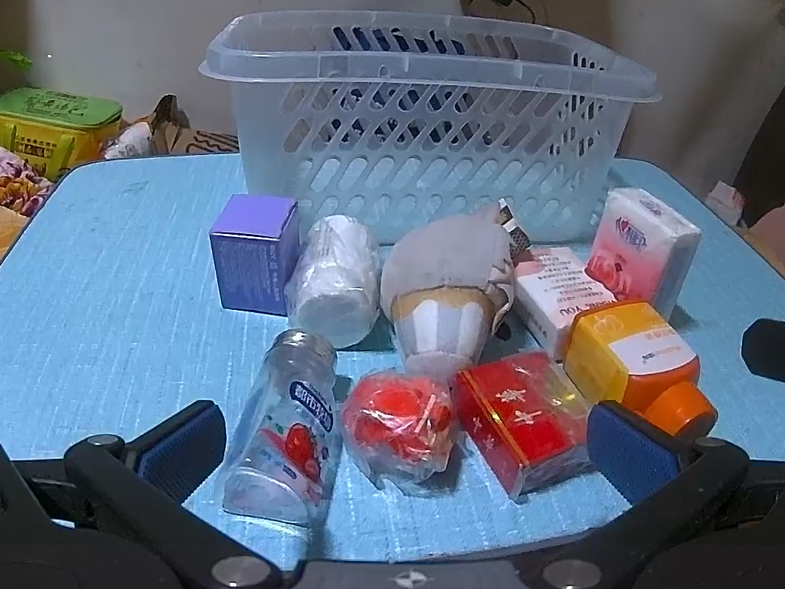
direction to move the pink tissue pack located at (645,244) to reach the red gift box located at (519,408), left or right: left
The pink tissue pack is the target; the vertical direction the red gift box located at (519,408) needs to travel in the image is up.
